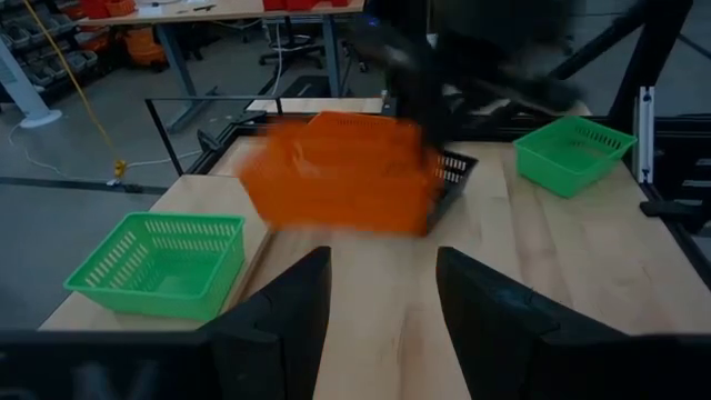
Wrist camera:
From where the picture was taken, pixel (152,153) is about 247.8 centimeters away.
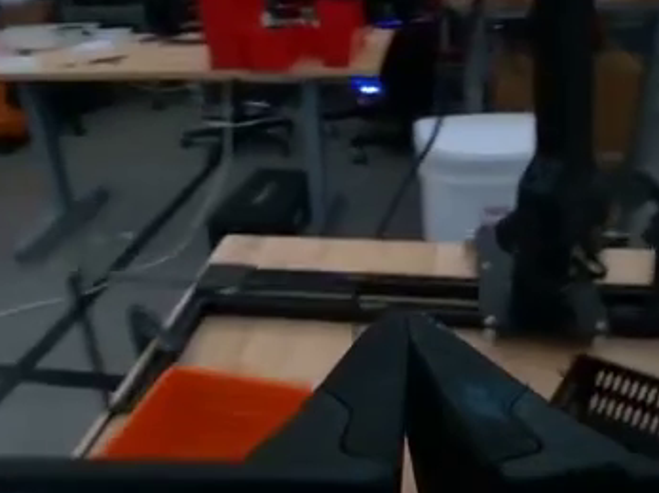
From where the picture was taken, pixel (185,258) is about 260.0 centimeters away.
